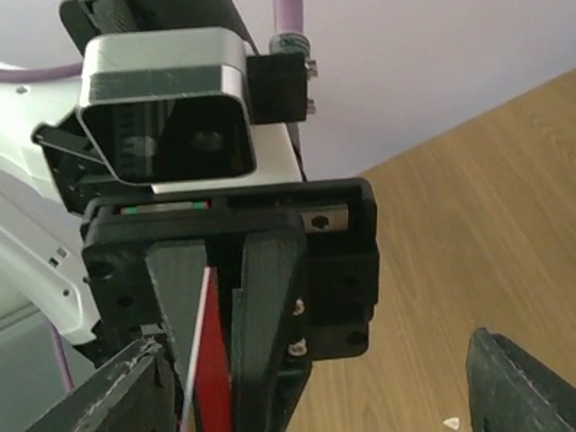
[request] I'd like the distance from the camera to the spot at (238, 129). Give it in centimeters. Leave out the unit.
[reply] 15.1
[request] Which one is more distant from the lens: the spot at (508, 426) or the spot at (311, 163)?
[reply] spot at (311, 163)
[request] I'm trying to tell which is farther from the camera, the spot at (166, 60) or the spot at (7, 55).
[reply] spot at (7, 55)
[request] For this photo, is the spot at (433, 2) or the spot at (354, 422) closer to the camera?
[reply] spot at (354, 422)
